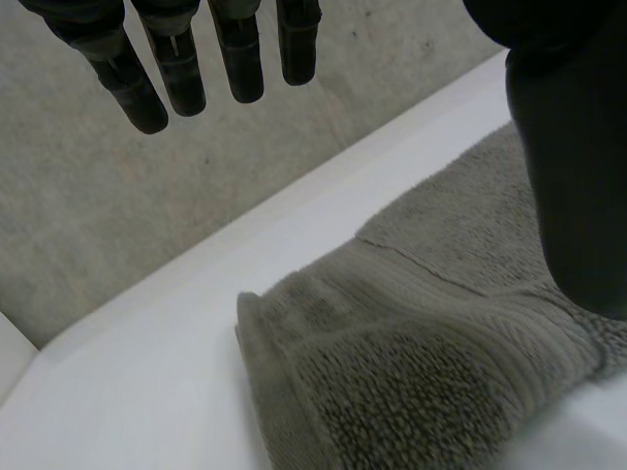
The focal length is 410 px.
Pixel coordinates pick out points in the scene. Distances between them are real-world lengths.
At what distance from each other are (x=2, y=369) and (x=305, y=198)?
0.434 m

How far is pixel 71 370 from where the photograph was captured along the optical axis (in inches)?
17.54

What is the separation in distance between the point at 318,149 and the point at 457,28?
0.325 metres

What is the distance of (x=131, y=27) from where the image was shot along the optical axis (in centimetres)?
56.1

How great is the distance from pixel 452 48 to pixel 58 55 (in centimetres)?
61.8

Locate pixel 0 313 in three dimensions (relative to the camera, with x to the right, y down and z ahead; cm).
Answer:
(-44.6, 11.2, 56.9)

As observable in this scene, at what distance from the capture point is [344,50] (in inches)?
25.71

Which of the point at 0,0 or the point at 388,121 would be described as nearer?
the point at 0,0

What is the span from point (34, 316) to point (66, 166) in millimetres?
229

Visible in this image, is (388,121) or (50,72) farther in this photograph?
(388,121)

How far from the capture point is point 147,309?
49.1cm

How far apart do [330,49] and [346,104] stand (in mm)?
90

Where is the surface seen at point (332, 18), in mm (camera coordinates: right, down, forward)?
(29, -344, 638)

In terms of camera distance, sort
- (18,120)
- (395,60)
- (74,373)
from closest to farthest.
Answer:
1. (74,373)
2. (18,120)
3. (395,60)

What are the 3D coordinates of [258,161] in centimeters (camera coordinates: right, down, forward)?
(-8.8, -11.7, 64.7)

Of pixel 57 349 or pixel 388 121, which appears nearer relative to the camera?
pixel 57 349

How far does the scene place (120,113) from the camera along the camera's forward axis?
581 mm

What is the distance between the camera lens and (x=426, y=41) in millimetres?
687

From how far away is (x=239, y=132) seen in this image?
24.82 inches

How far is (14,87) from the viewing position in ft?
1.770

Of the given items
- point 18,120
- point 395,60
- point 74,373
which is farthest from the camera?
point 395,60

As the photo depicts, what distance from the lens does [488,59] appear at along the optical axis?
2.381 feet

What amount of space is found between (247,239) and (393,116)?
1.131 feet
